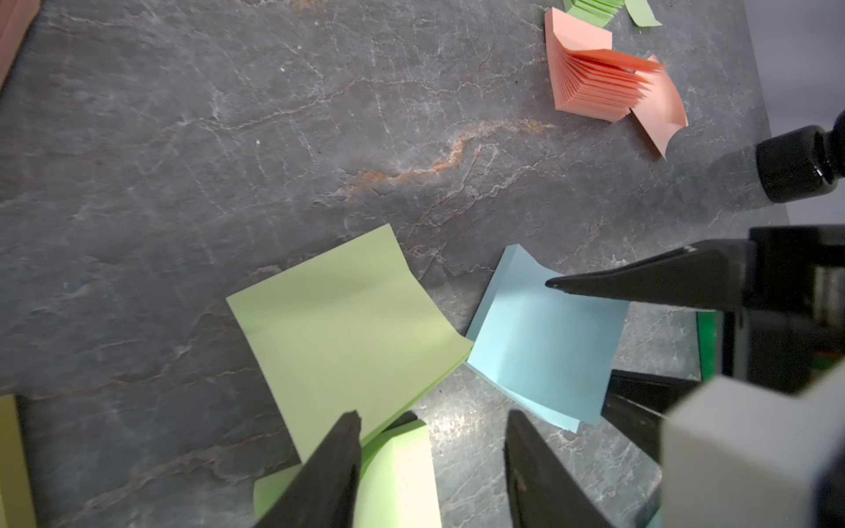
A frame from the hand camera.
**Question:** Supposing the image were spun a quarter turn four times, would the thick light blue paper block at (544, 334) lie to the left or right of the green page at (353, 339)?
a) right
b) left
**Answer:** a)

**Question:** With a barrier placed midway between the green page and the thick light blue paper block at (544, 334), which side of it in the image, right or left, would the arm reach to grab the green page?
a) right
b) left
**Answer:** b)

